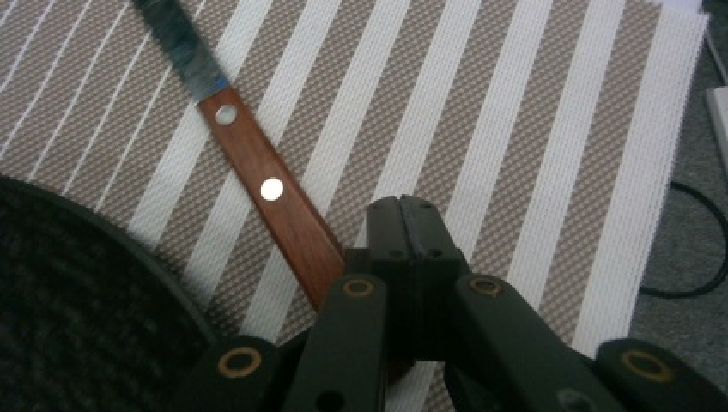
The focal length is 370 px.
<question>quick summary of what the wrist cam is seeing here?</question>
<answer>A black gripper is over a striped mat with a wooden-handled knife on it, next to a dark round item at the lower left and a black cable on a grey surface at the right.</answer>
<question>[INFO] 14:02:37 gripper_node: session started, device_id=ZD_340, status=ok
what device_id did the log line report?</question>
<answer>The log line reports device_id ZD_340.</answer>
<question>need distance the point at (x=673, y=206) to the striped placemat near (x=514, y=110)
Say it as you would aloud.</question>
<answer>Thirty-four inches.</answer>
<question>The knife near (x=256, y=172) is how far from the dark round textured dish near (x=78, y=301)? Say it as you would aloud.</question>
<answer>Two inches.</answer>
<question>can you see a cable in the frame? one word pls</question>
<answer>Yes</answer>
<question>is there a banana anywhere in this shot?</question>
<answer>No, there's no banana in view.</answer>
